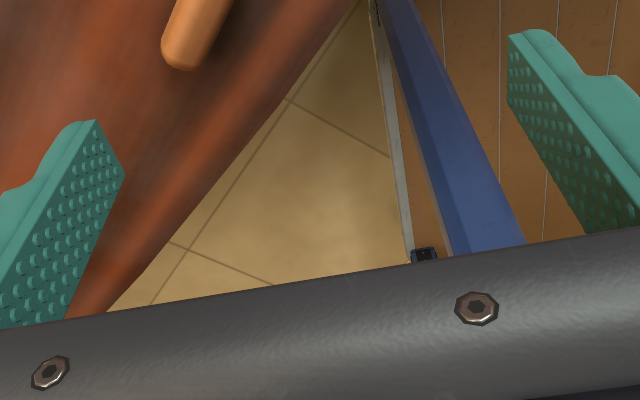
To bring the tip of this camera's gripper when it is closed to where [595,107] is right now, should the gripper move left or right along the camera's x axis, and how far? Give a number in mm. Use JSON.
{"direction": "right", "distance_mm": 58}

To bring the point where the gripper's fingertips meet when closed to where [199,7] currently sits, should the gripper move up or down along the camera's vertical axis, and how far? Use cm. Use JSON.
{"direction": "up", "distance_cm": 3.1}

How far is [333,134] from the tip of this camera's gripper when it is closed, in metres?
0.993

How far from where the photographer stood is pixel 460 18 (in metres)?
0.826

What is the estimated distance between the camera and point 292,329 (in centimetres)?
6.3

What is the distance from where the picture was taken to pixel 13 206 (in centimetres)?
12.1

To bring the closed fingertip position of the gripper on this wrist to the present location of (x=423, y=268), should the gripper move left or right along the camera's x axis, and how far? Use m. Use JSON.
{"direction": "right", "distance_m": 0.018}

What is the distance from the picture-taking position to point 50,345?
0.069 metres

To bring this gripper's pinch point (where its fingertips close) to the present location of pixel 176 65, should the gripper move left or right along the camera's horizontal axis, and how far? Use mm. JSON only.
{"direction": "left", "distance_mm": 40}

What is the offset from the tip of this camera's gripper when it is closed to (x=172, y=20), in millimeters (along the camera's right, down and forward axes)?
(-40, -29, 15)

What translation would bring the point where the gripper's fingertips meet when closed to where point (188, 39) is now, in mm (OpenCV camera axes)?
(-35, -24, 14)

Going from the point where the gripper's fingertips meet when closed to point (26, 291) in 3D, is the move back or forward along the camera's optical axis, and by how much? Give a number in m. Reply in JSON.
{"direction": "back", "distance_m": 0.041}

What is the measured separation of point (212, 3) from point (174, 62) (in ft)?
0.077

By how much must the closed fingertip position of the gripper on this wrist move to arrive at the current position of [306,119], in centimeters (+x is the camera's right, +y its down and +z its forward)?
(-2.2, -13.9, 96.2)

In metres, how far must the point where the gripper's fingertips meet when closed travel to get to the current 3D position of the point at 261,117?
0.065

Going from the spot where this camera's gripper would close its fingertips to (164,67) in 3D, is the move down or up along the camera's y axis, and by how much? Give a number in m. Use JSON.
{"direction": "up", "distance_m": 0.020}

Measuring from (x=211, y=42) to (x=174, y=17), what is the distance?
13mm

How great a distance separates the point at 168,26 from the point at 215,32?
0.015 m

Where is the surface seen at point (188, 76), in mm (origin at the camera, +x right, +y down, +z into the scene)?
(-46, -43, 189)

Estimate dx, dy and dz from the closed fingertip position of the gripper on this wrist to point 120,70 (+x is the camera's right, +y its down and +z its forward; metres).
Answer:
(-0.062, -0.019, 0.034)
